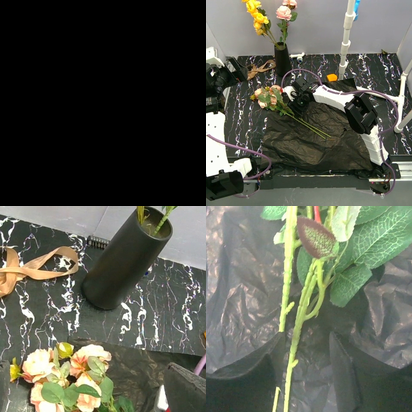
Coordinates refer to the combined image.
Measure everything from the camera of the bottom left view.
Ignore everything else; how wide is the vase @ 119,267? 8 centimeters
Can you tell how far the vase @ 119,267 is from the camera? 46 centimeters
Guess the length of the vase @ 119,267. 22 centimeters
